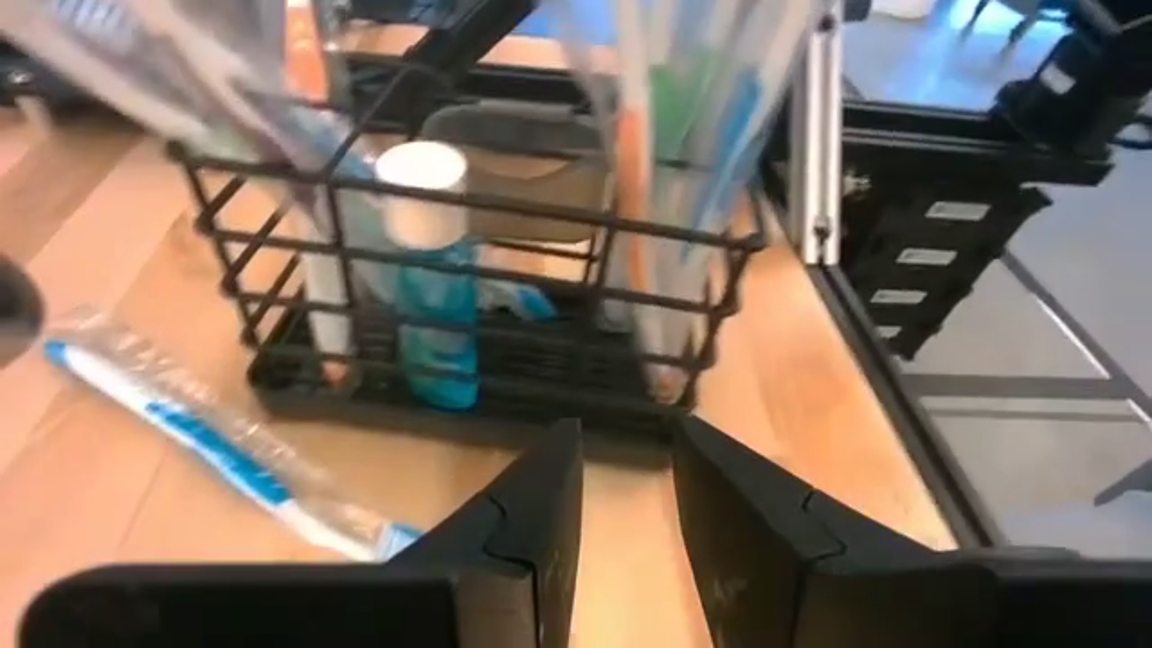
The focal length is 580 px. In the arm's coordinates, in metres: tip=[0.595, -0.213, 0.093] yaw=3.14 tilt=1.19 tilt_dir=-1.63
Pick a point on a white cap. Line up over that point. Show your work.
White cap: pixel (425, 171)
Where the gripper would land: (574, 627)
Error right in the image: about -0.052 m
Error up in the image: about 0.070 m
Image right, in the arm's axes = (cos(yaw), sin(yaw)) = (cos(3.14), sin(3.14)) = (-1.000, 0.002)
Image up, in the arm's axes = (-sin(yaw), cos(yaw)) = (-0.002, -1.000)
Move = error right * image right + error up * image up = -0.052 * (-1.000, 0.002) + 0.070 * (-0.002, -1.000) = (0.052, -0.070) m
New position = tip + move = (0.595, -0.213) + (0.052, -0.070) = (0.647, -0.283) m
Distance to move = sqrt(0.052^2 + (-0.070)^2) = 0.087 m
Lined up before moving (within 0.02 m)? 0.087 >= 0.02, so no
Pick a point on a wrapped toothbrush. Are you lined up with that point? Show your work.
Wrapped toothbrush: pixel (215, 441)
Where the gripper would land: (574, 627)
Error right in the image: about -0.124 m
Error up in the image: about 0.052 m
Image right, in the arm's axes = (cos(yaw), sin(yaw)) = (cos(3.14), sin(3.14)) = (-1.000, 0.002)
Image up, in the arm's axes = (-sin(yaw), cos(yaw)) = (-0.002, -1.000)
Move = error right * image right + error up * image up = -0.124 * (-1.000, 0.002) + 0.052 * (-0.002, -1.000) = (0.124, -0.052) m
New position = tip + move = (0.595, -0.213) + (0.124, -0.052) = (0.719, -0.265) m
Distance to move = sqrt(0.124^2 + (-0.052)^2) = 0.134 m
Lined up (within 0.02 m)? 0.134 >= 0.02, so no
